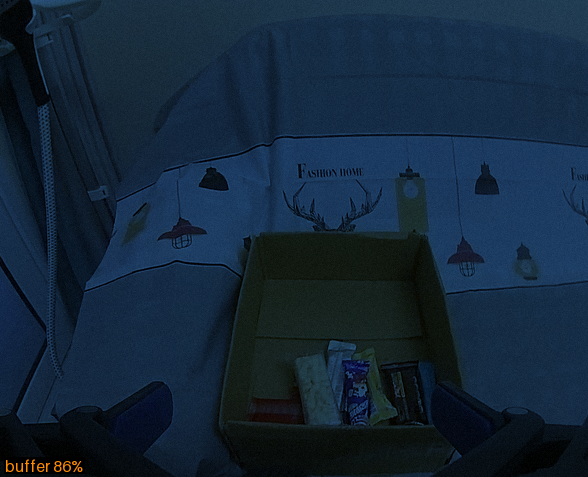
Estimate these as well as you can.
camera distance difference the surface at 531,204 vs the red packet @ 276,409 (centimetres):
23.7
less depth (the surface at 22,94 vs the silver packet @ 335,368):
silver packet @ 335,368
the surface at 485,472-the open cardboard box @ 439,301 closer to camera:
surface at 485,472
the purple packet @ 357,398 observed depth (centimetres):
48.9
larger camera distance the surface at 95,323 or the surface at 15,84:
surface at 15,84
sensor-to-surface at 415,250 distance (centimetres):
64.5
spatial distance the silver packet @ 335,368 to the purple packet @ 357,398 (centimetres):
6.2
